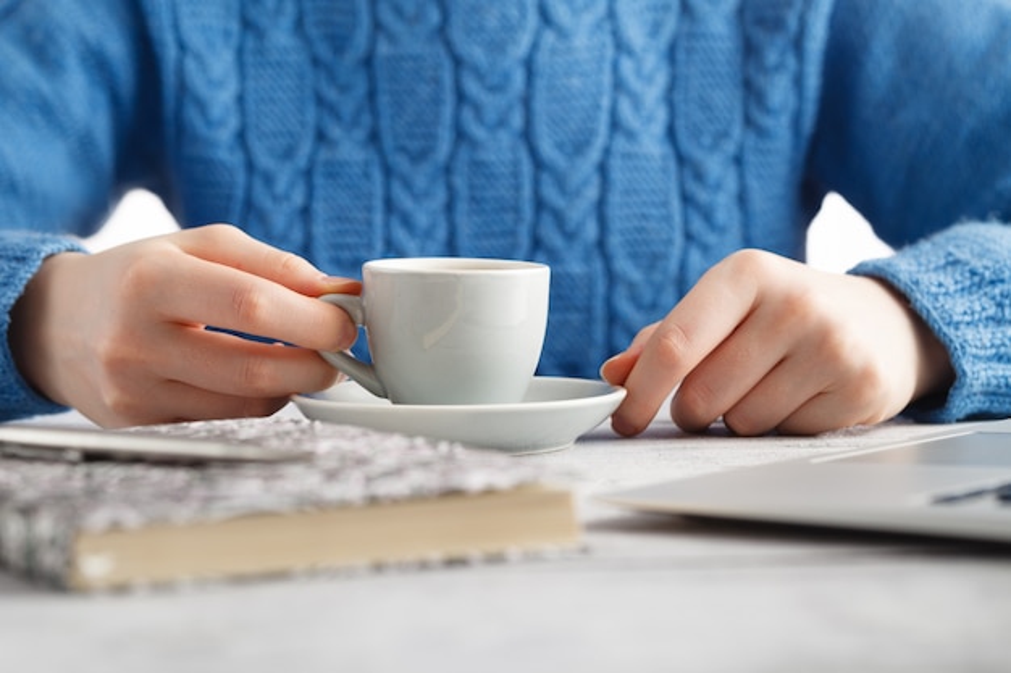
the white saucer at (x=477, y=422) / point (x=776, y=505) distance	0.16 metres
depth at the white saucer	0.71 metres
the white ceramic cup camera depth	0.76 metres
